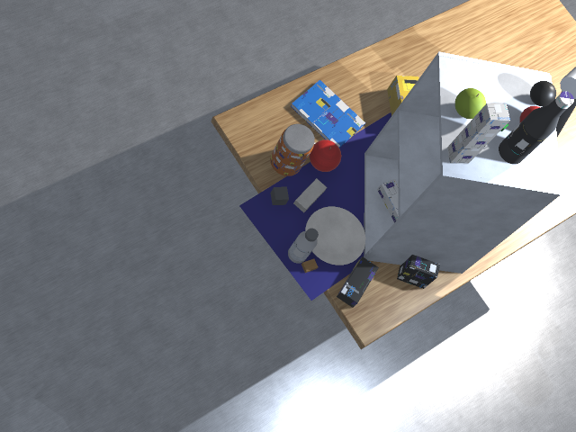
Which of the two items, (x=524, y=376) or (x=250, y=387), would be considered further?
(x=524, y=376)

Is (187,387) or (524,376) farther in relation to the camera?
(524,376)

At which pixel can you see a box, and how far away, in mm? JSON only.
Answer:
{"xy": [357, 282], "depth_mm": 2300}

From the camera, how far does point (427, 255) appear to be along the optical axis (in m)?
2.326

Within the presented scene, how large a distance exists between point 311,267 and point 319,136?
386 millimetres

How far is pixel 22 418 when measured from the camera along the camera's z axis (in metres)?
2.734

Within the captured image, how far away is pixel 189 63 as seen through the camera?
11.058ft

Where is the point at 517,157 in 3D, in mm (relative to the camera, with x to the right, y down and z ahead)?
(485, -125, 1959)

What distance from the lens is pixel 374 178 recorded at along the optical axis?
2465 mm

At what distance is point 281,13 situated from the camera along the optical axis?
3.568 meters

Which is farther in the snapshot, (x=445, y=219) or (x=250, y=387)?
(x=250, y=387)

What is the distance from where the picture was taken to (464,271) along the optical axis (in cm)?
241.6

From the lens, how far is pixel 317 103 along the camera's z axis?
2506 millimetres

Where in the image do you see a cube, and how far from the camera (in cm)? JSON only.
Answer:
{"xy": [279, 196], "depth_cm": 234.2}

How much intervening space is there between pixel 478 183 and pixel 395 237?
33.5cm

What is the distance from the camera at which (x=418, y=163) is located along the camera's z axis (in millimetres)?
2223

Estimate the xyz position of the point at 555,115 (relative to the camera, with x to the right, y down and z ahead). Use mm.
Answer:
(529, -198, 1828)

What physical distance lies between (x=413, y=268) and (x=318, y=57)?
57.09 inches

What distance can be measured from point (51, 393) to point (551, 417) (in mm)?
1673
